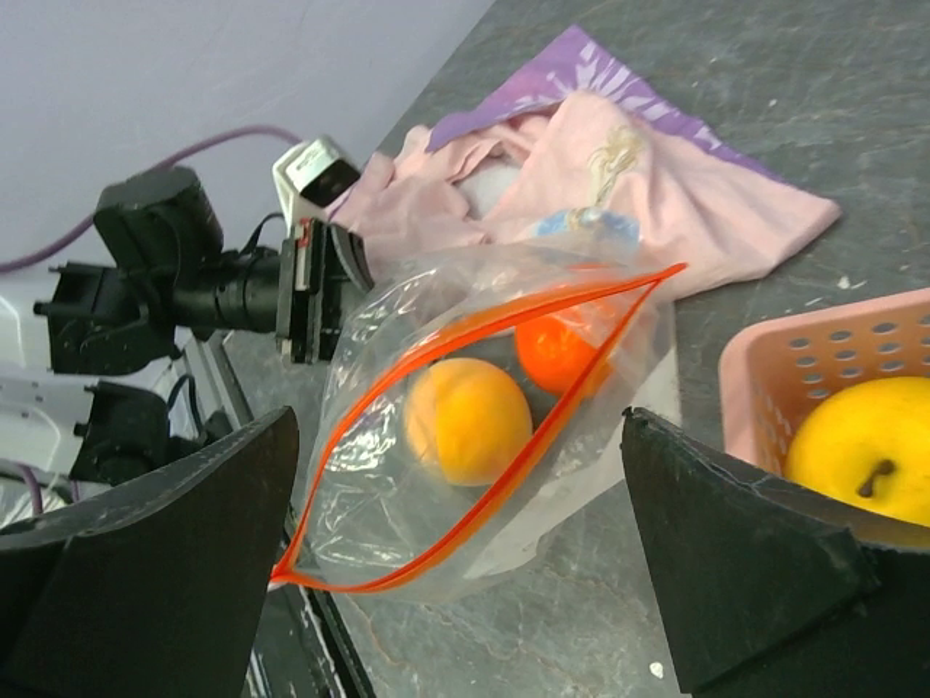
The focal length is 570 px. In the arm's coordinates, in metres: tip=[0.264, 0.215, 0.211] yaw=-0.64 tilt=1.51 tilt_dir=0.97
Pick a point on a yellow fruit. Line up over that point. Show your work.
Yellow fruit: pixel (467, 410)
Where the gripper would land: (688, 570)
Error right in the picture ≈ -0.086 m
Error up in the picture ≈ 0.088 m
Picture right, in the arm's axes = (cos(yaw), sin(yaw)) = (cos(-0.64), sin(-0.64)) = (0.802, -0.597)
Picture up, in the arm's axes = (-sin(yaw), cos(yaw)) = (0.597, 0.802)
Move = error right × picture right + error up × picture up = -0.086 × (0.802, -0.597) + 0.088 × (0.597, 0.802) = (-0.016, 0.122) m
New position = tip + move = (0.264, 0.215) + (-0.016, 0.122) = (0.248, 0.337) m
Distance to move = √((-0.016)² + 0.122²) = 0.123 m
Lined up to begin with (within 0.02 m)? 0.123 ≥ 0.02, so no
